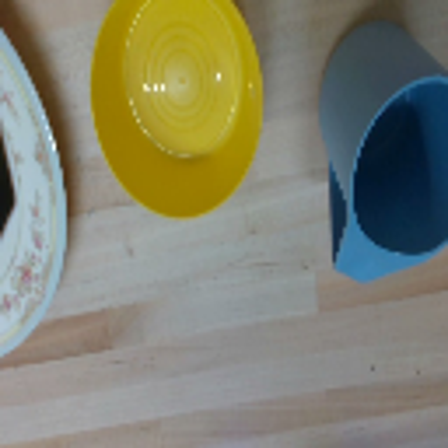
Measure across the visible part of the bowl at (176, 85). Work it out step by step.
True size ≈ 12.4 cm
Edges: (92, 108), (260, 108)
Size in the image = 260 - 92 = 168 px
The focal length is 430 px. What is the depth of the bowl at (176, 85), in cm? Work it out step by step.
Distance from the camera = focal length · true size / size in the image = 430 · 12.4 / 168 = 31.7 cm
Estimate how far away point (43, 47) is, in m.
0.329
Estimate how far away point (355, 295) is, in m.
0.400
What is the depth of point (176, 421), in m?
0.450
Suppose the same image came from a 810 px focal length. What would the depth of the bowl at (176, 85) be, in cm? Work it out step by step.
Distance from the camera = focal length · true size / size in the image = 810 · 12.4 / 168 = 59.8 cm
